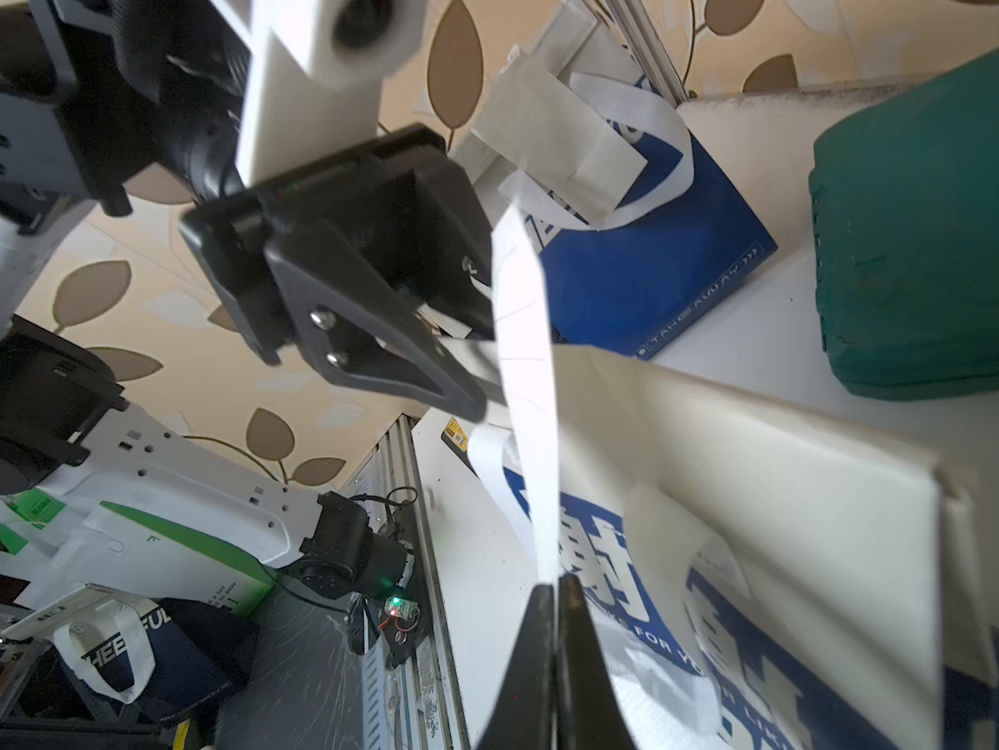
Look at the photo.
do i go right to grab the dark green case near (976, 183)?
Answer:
yes
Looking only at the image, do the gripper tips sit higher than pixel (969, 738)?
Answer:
yes
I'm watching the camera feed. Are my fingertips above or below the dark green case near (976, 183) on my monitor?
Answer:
below
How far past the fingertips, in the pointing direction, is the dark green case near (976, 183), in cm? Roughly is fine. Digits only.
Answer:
22
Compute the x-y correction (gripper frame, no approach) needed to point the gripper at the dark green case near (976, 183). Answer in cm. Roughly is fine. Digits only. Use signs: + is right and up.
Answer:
27, 7
